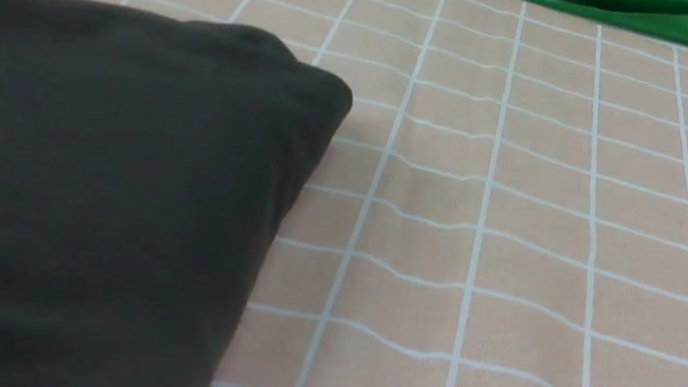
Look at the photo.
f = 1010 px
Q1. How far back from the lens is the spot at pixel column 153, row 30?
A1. Its depth is about 39.6 centimetres.

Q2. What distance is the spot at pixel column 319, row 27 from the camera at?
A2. Depth: 52.0 centimetres.

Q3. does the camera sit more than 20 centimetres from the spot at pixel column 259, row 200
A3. yes

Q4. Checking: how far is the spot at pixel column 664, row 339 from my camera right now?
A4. Roughly 36.0 centimetres.

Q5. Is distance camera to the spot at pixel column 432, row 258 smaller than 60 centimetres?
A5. yes

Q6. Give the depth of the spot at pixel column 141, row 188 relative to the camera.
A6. The depth is 31.3 centimetres.

